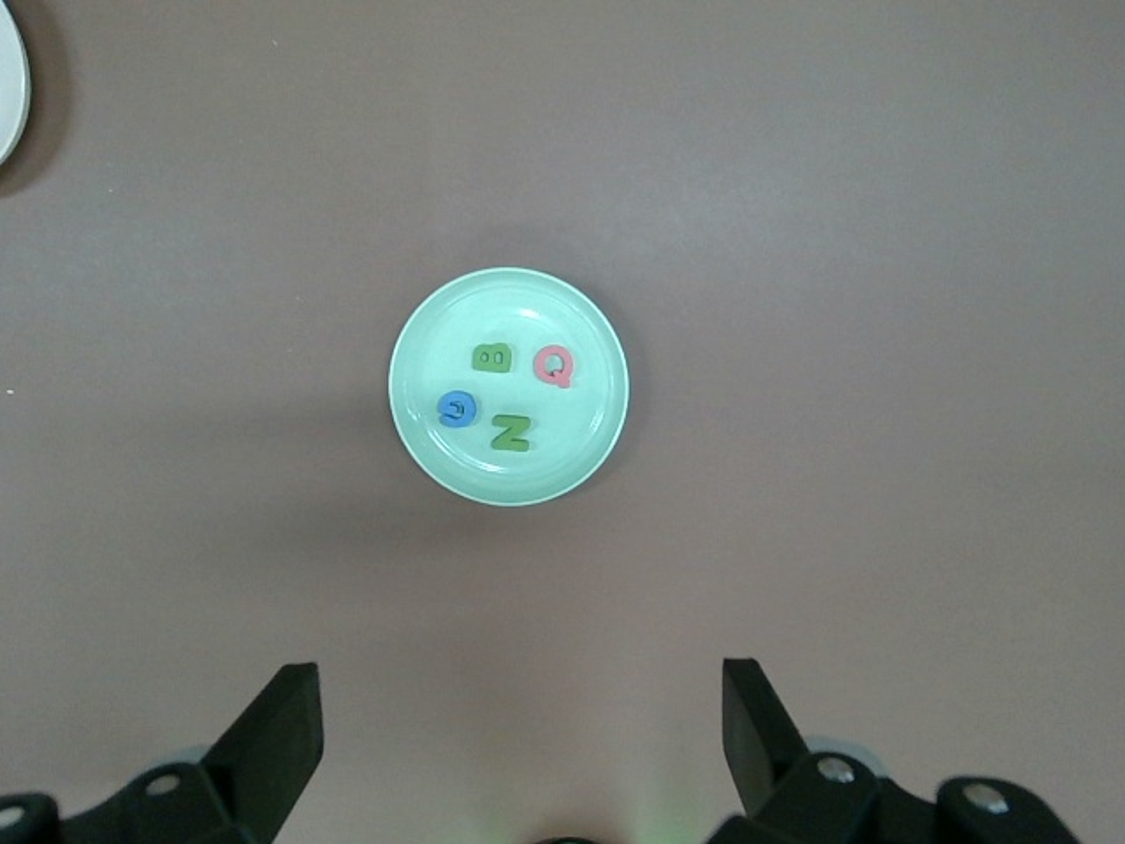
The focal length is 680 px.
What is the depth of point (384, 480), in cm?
60.5
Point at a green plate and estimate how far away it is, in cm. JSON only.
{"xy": [510, 373], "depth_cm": 58.1}
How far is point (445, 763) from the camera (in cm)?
65.7
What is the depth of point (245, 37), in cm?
53.9
